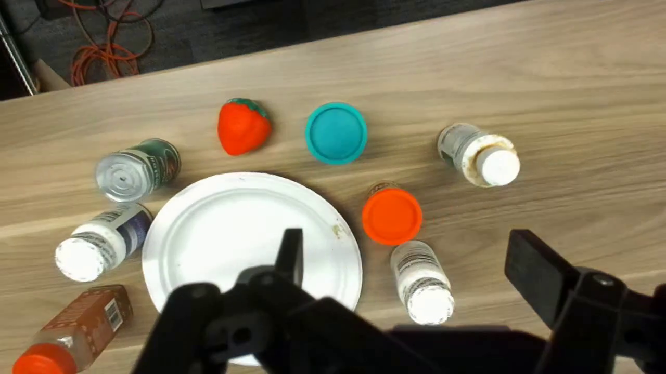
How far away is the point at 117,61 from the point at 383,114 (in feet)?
4.456

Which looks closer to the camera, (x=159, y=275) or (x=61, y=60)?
(x=159, y=275)

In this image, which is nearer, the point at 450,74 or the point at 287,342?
the point at 287,342

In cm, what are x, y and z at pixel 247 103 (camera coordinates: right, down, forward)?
(-7.4, -7.3, 32.5)

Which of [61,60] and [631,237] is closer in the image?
[631,237]

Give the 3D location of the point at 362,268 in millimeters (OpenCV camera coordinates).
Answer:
(30, 84, 404)

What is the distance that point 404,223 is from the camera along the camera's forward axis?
1.084ft

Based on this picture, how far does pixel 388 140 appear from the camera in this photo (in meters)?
0.364

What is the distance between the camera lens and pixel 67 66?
1.375 metres

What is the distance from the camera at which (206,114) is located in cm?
35.8

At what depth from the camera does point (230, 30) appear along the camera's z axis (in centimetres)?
133.7

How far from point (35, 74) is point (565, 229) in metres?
1.709

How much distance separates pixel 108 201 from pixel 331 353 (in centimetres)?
37.8

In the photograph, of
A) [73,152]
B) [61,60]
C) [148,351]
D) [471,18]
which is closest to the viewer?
[148,351]

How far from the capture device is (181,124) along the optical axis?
361 millimetres

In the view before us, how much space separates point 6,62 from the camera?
1282mm

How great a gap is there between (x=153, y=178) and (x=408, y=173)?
0.752 ft

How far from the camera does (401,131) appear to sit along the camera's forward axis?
361mm

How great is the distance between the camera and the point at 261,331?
0.115m

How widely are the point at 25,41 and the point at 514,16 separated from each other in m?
1.655

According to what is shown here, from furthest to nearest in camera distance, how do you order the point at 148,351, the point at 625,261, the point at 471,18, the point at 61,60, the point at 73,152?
1. the point at 61,60
2. the point at 625,261
3. the point at 73,152
4. the point at 471,18
5. the point at 148,351

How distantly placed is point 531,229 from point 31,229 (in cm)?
51.2

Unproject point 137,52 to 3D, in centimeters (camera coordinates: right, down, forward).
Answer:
(-70.2, -48.9, 136.0)
